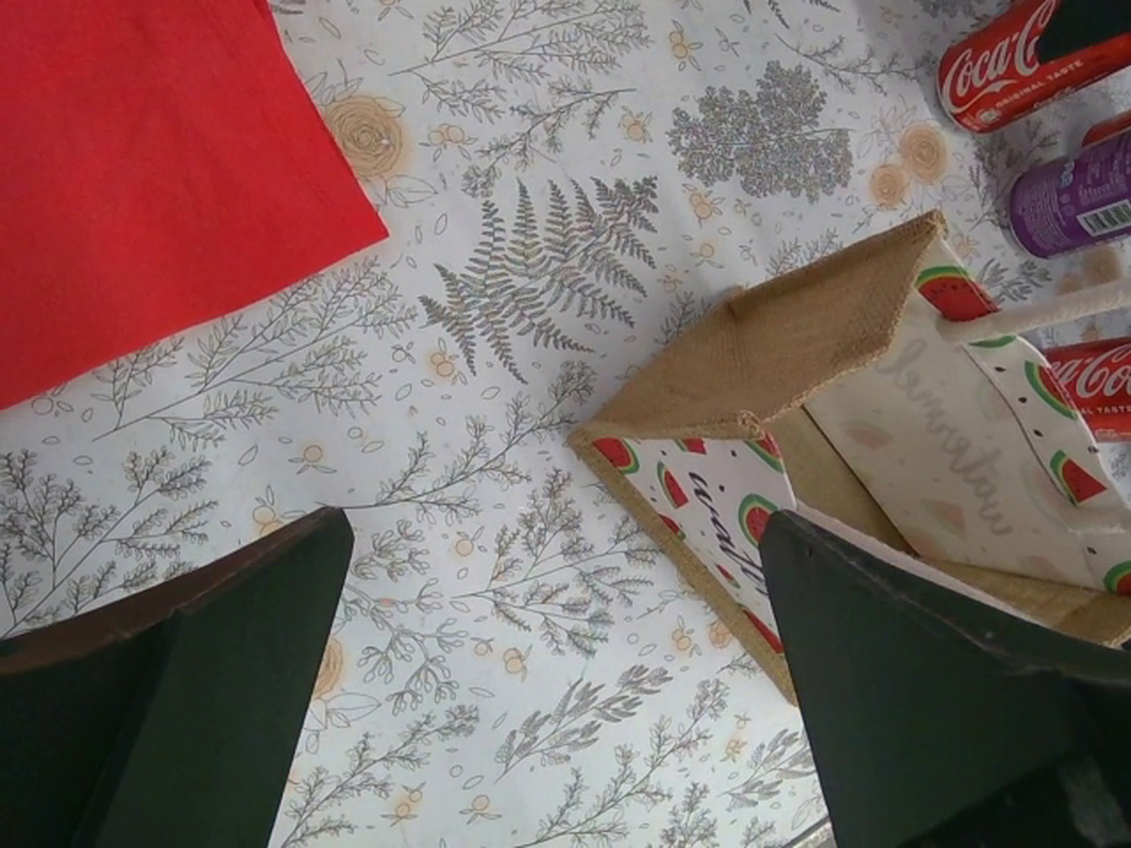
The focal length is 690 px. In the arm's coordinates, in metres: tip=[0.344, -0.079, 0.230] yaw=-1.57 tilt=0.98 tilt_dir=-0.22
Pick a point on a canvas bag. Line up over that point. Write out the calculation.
Canvas bag: pixel (884, 408)
Spot straight below the gripper: (425, 497)
Offset right in the image ~ 0.241 m
Offset up in the image ~ 0.050 m
Image right, in the arm's axes = (cos(yaw), sin(yaw)) = (cos(-1.57), sin(-1.57)) = (0.001, -1.000)
Image up, in the arm's axes = (-sin(yaw), cos(yaw)) = (1.000, 0.001)
Move = offset right * image right + offset up * image up = 0.241 * (0.001, -1.000) + 0.050 * (1.000, 0.001) = (0.050, -0.241) m
Goal = tip + move = (0.344, -0.079) + (0.050, -0.241) = (0.394, -0.320) m
Length of the move = sqrt(0.050**2 + (-0.241)**2) = 0.246 m
Already lined up (within 0.02 m)? 0.246 >= 0.02, so no
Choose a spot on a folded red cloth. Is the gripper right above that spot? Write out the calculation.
Folded red cloth: pixel (142, 158)
Spot straight below the gripper: (425, 497)
Offset right in the image ~ -0.131 m
Offset up in the image ~ 0.152 m
Image right, in the arm's axes = (cos(yaw), sin(yaw)) = (cos(-1.57), sin(-1.57)) = (0.001, -1.000)
Image up, in the arm's axes = (-sin(yaw), cos(yaw)) = (1.000, 0.001)
Move = offset right * image right + offset up * image up = -0.131 * (0.001, -1.000) + 0.152 * (1.000, 0.001) = (0.152, 0.131) m
Goal = tip + move = (0.344, -0.079) + (0.152, 0.131) = (0.496, 0.052) m
Length of the move = sqrt(0.152**2 + 0.131**2) = 0.201 m
Lined up (within 0.02 m)? 0.201 >= 0.02, so no
